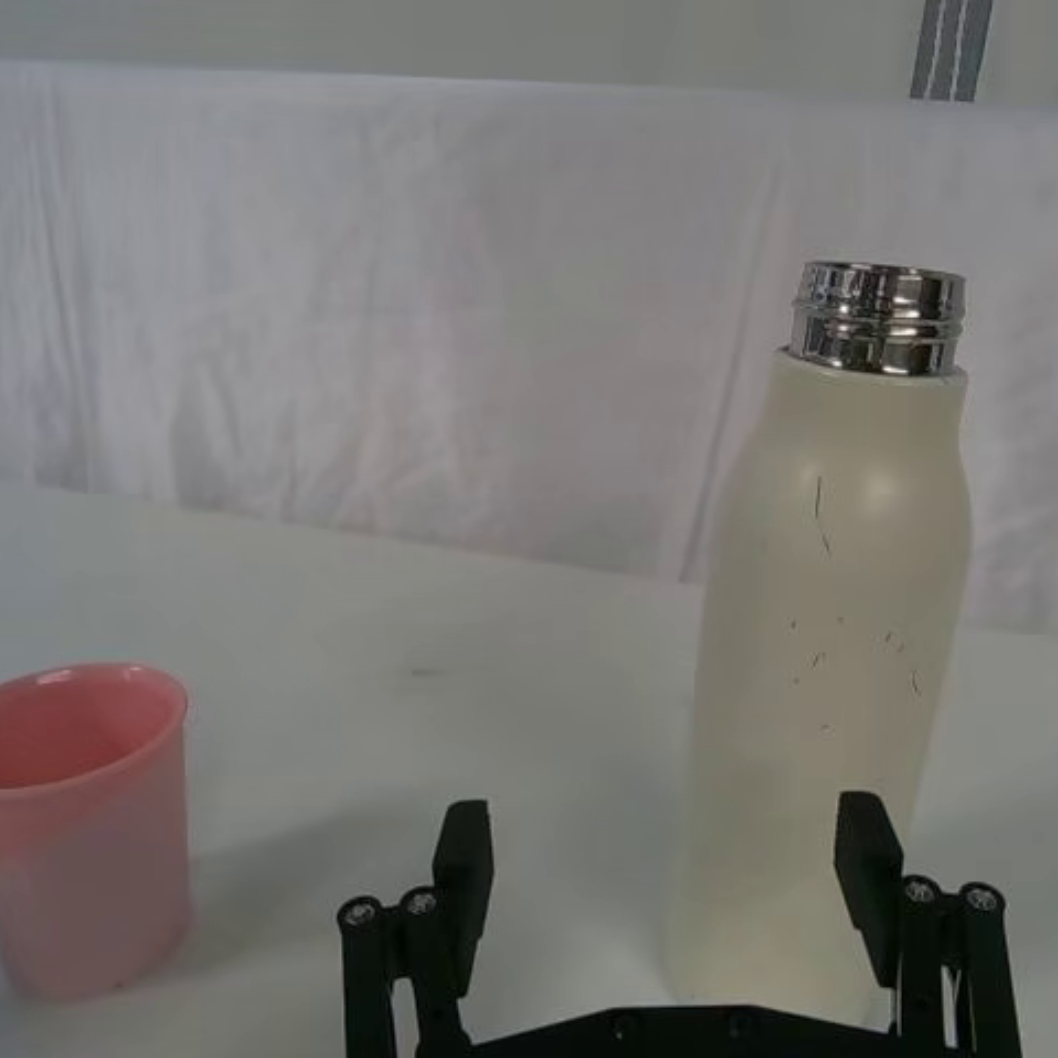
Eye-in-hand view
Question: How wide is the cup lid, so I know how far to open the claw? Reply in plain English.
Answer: Close to 2.4 centimetres.

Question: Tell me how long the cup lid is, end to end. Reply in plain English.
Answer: close to 3.7 centimetres

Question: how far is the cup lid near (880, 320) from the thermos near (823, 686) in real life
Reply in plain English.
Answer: It comes to 8.6 centimetres.

